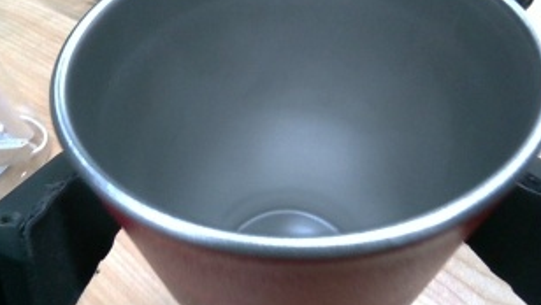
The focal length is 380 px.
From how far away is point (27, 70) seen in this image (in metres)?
0.274

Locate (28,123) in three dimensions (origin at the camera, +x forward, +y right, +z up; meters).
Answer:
(0.218, -0.143, 0.017)

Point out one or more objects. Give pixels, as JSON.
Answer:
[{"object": "red cup", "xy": [304, 139]}]

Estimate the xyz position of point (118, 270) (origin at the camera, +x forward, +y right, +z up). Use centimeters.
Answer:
(17.9, -7.1, -5.5)

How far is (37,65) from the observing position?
0.277 meters

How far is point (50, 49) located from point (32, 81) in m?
0.037

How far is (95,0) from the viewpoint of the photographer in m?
0.330

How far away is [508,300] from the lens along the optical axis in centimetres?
16.5

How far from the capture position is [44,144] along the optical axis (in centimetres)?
22.0

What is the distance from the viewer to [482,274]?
0.172 m

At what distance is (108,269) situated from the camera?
17.9 cm

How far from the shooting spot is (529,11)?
28.9 cm

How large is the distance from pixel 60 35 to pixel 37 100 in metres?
0.076

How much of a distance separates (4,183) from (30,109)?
0.049m
